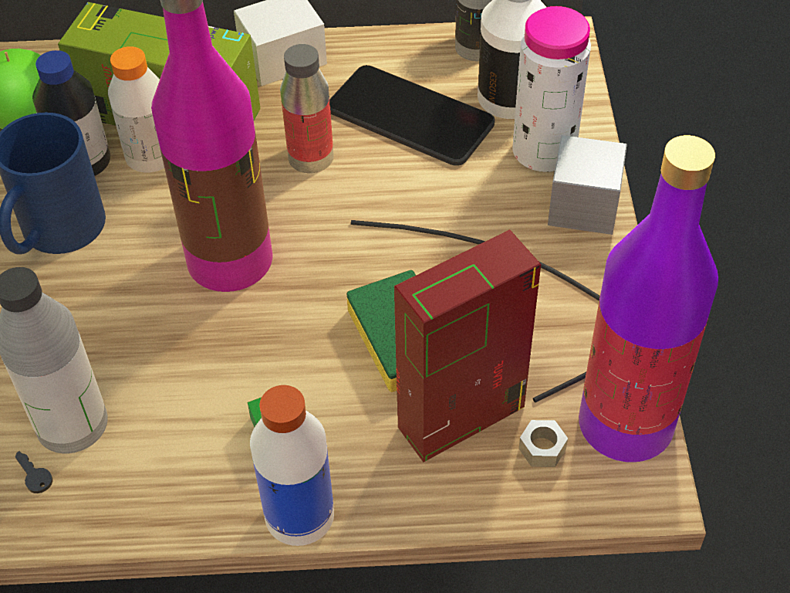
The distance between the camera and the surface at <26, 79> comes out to 46 inches.
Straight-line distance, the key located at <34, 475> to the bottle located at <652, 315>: 19 inches.
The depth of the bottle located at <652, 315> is 33 inches.
